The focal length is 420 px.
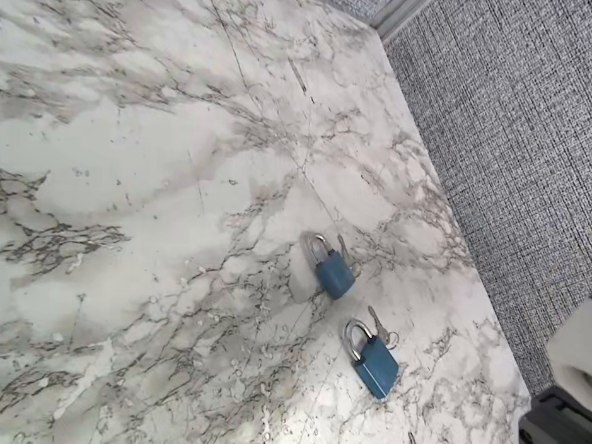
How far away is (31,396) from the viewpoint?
21.9cm

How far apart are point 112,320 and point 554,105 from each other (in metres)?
0.686

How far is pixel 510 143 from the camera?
2.283ft

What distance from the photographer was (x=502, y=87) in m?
0.704

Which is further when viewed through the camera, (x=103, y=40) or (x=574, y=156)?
(x=574, y=156)

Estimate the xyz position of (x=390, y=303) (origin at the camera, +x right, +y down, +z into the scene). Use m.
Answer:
(0.109, 0.088, 0.466)

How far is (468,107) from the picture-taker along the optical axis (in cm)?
74.1

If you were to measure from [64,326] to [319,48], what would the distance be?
1.556 ft

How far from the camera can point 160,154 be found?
1.121ft

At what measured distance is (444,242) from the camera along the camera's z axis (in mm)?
628

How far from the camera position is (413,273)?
526 mm

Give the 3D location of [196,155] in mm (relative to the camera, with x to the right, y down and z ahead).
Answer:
(-80, -49, 366)

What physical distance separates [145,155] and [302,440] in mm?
234

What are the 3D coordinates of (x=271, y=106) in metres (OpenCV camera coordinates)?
(-0.023, -0.111, 0.466)

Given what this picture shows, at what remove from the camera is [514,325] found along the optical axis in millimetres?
695

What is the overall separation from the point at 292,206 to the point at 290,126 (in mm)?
99

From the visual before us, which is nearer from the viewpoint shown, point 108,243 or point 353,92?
point 108,243

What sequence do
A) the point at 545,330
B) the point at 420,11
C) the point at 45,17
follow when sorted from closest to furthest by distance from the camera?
1. the point at 45,17
2. the point at 545,330
3. the point at 420,11

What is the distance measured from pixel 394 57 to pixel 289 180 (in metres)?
0.505

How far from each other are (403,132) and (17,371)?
0.597 metres

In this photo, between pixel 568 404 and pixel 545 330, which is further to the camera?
pixel 545 330

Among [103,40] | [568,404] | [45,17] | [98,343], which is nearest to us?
[568,404]

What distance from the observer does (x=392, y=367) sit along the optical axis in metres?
0.397
